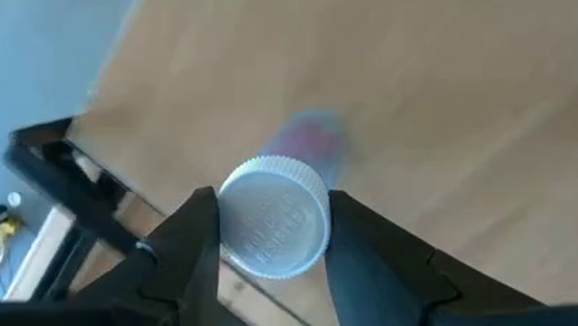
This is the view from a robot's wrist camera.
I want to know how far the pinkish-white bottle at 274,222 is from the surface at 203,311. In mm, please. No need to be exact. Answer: about 28 millimeters
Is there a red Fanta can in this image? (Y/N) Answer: N
